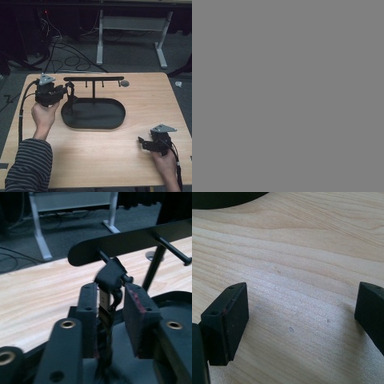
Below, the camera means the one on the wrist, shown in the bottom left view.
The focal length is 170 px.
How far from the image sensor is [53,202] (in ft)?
4.71

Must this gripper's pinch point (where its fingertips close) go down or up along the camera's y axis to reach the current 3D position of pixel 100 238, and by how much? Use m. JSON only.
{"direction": "up", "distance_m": 0.045}

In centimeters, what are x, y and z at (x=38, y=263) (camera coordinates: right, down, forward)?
(-45.0, -19.2, 136.0)

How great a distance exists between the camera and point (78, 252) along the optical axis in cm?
13.2

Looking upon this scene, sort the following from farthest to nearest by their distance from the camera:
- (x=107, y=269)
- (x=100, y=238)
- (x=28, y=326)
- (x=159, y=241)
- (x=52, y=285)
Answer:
(x=52, y=285) > (x=28, y=326) > (x=159, y=241) > (x=100, y=238) > (x=107, y=269)

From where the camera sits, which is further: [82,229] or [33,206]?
[82,229]

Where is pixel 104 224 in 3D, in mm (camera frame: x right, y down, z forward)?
(88, -668, 1823)

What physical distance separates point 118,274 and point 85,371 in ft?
0.67

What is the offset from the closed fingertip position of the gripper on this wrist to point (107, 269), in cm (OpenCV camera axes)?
(-0.1, -1.9, -1.0)

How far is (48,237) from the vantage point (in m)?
1.60

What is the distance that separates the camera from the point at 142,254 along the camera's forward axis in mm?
461

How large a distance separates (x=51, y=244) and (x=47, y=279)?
1248 mm

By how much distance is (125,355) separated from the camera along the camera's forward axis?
0.897 ft

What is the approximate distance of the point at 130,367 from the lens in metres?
0.26

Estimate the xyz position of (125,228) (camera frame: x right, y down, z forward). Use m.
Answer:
(0.303, -0.620, 1.807)

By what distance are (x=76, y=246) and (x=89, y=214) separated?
202.7 centimetres

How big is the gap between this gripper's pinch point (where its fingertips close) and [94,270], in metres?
0.30

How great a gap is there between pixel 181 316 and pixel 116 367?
6.43 inches

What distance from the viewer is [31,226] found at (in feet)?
5.66

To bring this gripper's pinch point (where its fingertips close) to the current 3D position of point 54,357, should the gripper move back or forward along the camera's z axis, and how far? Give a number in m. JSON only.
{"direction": "back", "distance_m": 0.060}

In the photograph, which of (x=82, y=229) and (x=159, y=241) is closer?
(x=159, y=241)

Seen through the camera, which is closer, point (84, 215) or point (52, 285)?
point (52, 285)

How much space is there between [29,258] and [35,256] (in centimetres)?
5.5

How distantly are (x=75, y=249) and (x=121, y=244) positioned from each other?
0.141 ft

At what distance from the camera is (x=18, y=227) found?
1.70 meters

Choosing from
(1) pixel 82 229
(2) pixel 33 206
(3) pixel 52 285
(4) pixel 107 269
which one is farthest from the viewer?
(1) pixel 82 229

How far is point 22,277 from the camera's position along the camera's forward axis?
0.38 m
